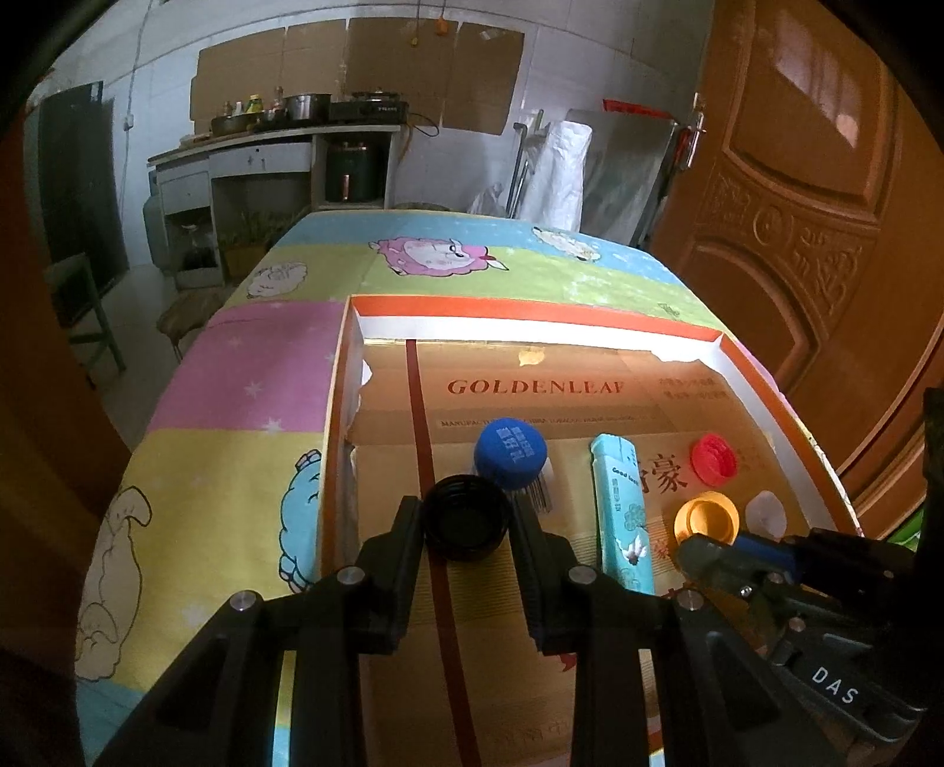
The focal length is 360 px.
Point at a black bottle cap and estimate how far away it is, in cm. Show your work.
Pixel: (468, 517)
Endpoints: (467, 474), (467, 562)
Size in pixels = 562 − 474 = 88 px
Actual size ≈ 3.1 cm
Distance from the camera = focal length × actual size ÷ size in pixels = 360 × 3.1 ÷ 88 = 12.7 cm
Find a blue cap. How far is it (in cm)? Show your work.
Pixel: (511, 453)
Endpoints: (479, 434), (540, 471)
Size in pixels = √((540 − 479)² + (471 − 434)²) = 71 px
Actual size ≈ 2.9 cm
Distance from the camera = focal length × actual size ÷ size in pixels = 360 × 2.9 ÷ 71 = 14.7 cm
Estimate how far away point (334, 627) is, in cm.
6.1
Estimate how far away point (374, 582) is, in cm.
7.9
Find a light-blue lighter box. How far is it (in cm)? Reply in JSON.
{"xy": [621, 511], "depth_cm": 13.5}
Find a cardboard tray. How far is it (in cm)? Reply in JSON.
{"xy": [531, 308], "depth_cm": 21.8}
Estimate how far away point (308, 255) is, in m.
0.304
